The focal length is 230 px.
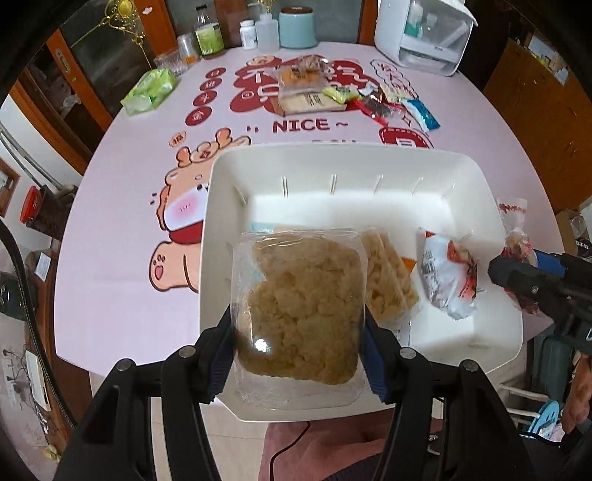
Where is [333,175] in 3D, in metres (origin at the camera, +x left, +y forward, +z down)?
(-0.046, 0.256, -0.088)

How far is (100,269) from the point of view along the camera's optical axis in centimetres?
26.4

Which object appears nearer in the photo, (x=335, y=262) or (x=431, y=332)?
(x=335, y=262)

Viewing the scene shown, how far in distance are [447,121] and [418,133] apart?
4.90 inches

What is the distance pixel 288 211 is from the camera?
10.98 inches

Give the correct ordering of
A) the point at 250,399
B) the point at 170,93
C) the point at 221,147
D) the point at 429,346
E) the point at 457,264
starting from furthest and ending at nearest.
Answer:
the point at 170,93, the point at 221,147, the point at 429,346, the point at 457,264, the point at 250,399

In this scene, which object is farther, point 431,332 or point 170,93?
point 170,93

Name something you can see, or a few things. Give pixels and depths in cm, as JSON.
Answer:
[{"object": "pink tablecloth", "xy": [129, 229], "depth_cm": 28.3}, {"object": "white bin", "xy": [480, 236], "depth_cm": 21.3}, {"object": "red-and-white packet", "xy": [448, 277], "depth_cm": 19.9}]

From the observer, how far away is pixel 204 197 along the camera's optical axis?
29.3 cm

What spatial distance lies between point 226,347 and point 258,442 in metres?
1.014

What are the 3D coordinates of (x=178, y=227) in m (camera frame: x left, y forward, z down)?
(0.157, 0.280, -0.031)

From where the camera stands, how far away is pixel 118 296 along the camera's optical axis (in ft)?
0.818

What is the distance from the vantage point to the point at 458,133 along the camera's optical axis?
33.9 cm

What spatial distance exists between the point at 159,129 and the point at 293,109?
274mm

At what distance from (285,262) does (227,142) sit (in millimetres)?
308

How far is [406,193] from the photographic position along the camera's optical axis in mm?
281

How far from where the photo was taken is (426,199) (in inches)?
11.08

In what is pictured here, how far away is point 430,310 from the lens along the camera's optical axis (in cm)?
23.3
